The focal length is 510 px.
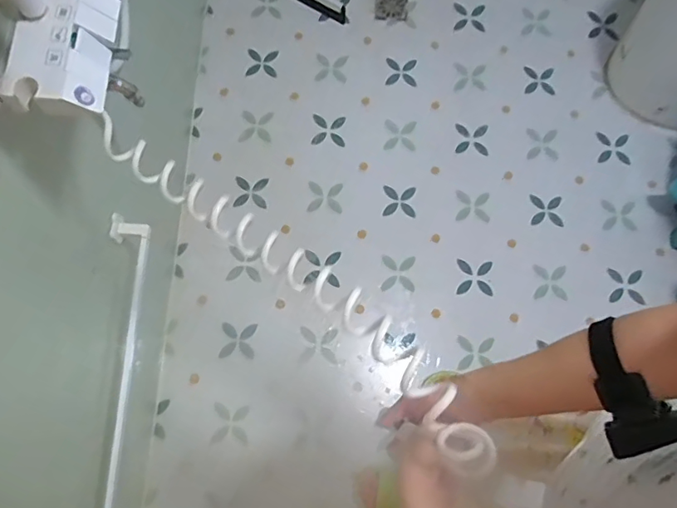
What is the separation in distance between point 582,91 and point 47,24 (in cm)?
140.8

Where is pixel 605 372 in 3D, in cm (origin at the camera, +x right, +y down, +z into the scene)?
(23.3, 10.6, 45.2)

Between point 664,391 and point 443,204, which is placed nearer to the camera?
point 664,391

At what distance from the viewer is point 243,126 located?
1397mm

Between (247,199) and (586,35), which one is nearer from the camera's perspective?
(247,199)

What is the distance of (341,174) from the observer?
139.9 cm

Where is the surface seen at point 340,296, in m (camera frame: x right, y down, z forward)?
(0.004, 0.111, 1.272)

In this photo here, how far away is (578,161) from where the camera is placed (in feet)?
4.774

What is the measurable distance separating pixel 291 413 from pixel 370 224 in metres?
0.529

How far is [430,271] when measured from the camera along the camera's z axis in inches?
52.05

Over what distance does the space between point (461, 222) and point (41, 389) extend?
3.422 feet

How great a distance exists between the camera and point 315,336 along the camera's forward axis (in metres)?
1.257

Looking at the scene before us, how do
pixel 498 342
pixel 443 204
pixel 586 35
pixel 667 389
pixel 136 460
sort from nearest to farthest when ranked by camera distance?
pixel 667 389 < pixel 136 460 < pixel 498 342 < pixel 443 204 < pixel 586 35

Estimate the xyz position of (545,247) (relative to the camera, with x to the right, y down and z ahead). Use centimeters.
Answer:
(53.6, -1.1, 136.7)

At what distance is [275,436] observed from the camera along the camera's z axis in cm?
119.3

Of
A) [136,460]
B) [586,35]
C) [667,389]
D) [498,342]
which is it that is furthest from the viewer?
[586,35]

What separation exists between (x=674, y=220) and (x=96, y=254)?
1396mm

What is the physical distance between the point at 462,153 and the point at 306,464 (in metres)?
0.914

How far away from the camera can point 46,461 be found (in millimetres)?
687

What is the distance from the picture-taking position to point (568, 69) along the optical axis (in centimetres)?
150.8

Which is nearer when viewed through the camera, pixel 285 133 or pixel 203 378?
pixel 203 378

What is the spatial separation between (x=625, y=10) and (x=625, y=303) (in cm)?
85.8

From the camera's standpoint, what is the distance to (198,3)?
150.0cm
